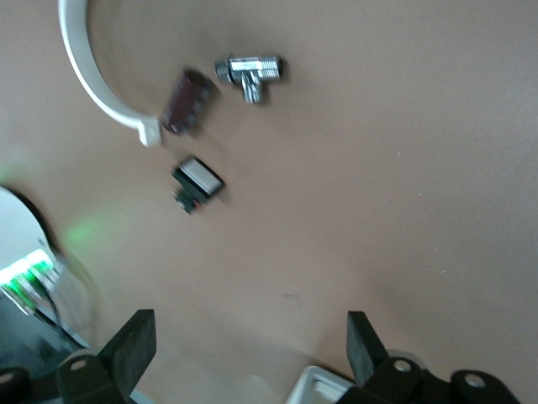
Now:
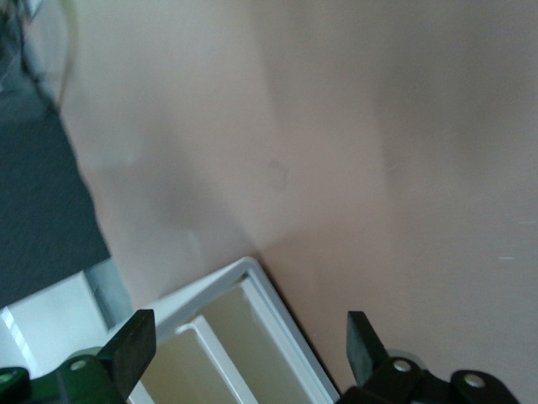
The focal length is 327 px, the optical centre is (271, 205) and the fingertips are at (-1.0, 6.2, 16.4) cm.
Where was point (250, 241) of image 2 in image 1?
[302, 354]
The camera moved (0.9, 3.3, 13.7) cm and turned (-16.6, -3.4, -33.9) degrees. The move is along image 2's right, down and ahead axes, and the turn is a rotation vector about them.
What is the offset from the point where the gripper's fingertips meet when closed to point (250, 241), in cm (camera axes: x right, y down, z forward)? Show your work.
Same point in image 1: (302, 354)
Lens distortion: small
Without the rotation = (302, 354) rotated by (16.6, 3.4, 33.9) degrees = (262, 253)
Disparity in x = 262 - 250 = 12 px
Pixels from centre = 262 - 271 = -9 px
Depth = (focal length × move right - pixels from centre × move ahead) / disparity = (327 × 0.9 - (-9) × 13.7) / 12 = (294.3 - (-123.3)) / 12 = 417.6 / 12 = 34.8 cm
Right of the camera = (x - centre x) × depth / focal length = (250 - 271) × 34.8 / 327 = -2.2 cm
Down from the camera = (y - centre y) × depth / focal length = (241 - 205) × 34.8 / 327 = 3.8 cm
Offset = (right, down, depth) - fingertips = (-2.2, 3.8, 34.8) - (-1.0, 6.2, 16.4) = (-1.2, -2.4, 18.4) cm
Between the fingers? no
